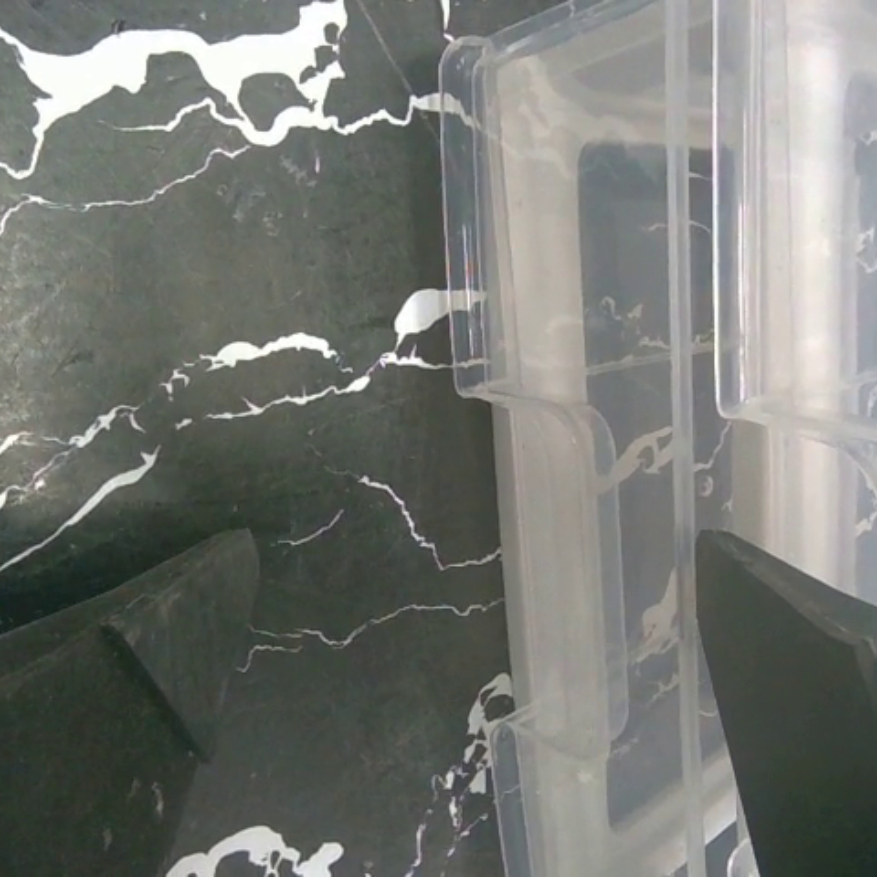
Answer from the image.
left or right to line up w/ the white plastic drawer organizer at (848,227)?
Going by the photo, right.
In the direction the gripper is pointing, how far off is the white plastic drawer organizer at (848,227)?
Roughly 4.0cm.
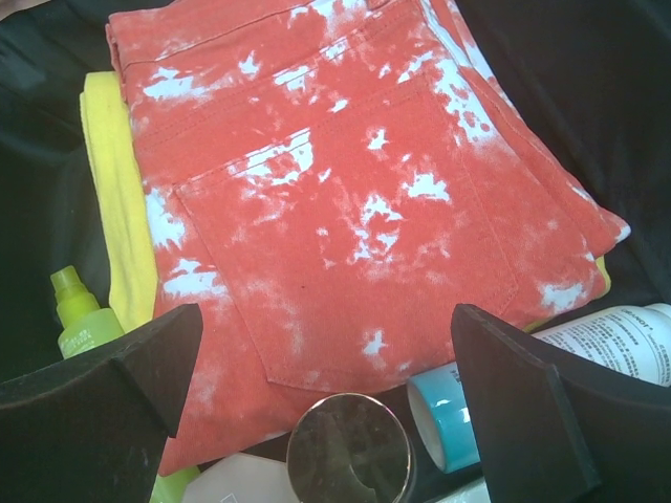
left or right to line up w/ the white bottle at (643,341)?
Going by the photo, right.
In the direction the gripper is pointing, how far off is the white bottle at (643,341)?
Roughly 1.9cm.
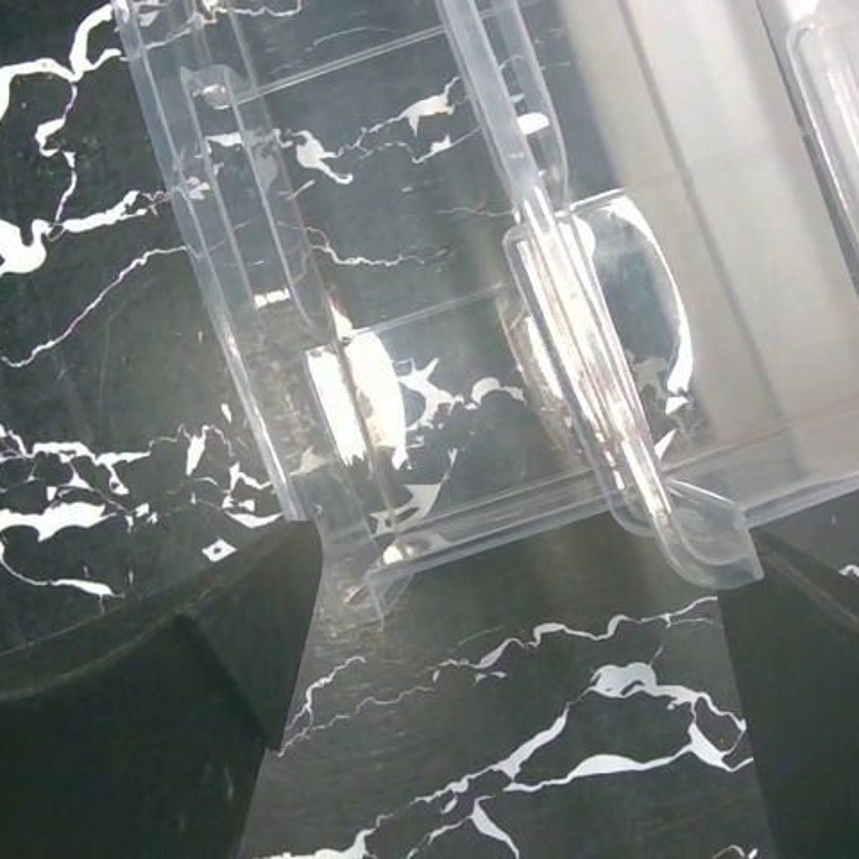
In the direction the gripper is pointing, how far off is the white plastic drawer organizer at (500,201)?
Roughly 13.5cm.
